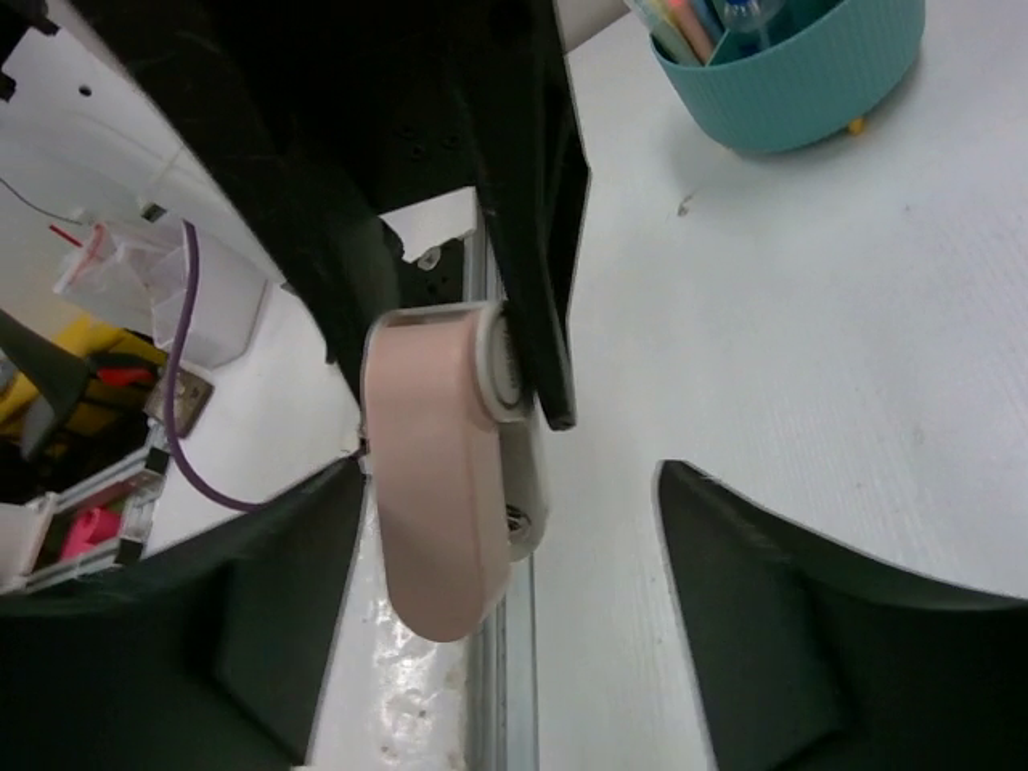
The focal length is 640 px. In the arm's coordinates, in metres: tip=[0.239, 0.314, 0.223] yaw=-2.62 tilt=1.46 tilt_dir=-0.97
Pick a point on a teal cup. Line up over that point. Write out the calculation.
Teal cup: at (803, 97)
Going straight down, the gripper lands at: (508, 471)
Error right in the image ≈ 0.094 m
Error up in the image ≈ 0.276 m
Image right, in the arm's axes = (cos(yaw), sin(yaw)) = (cos(-2.62), sin(-2.62)) = (-0.867, -0.498)
Image up, in the arm's axes = (-sin(yaw), cos(yaw)) = (0.498, -0.867)
Move = error right * image right + error up * image up = 0.094 * (-0.867, -0.498) + 0.276 * (0.498, -0.867) = (0.056, -0.286) m
Goal = tip + move = (0.239, 0.314) + (0.056, -0.286) = (0.295, 0.028) m
Length of the move = sqrt(0.056^2 + (-0.286)^2) = 0.291 m
Lined up before moving (within 0.02 m)? 0.291 >= 0.02, so no
